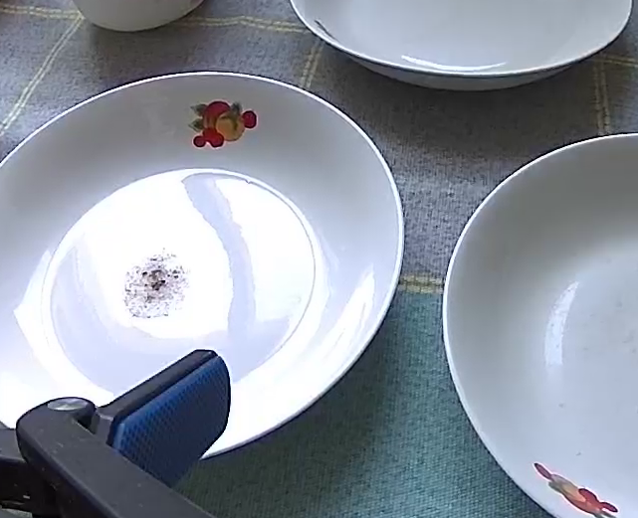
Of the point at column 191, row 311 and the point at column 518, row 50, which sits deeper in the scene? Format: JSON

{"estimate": "point at column 518, row 50"}

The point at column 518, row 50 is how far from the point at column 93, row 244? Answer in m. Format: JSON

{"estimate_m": 0.233}

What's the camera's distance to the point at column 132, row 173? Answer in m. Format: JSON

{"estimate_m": 0.330}

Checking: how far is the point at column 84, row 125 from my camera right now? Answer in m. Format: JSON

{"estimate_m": 0.324}

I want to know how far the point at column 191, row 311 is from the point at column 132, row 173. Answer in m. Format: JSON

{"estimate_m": 0.080}

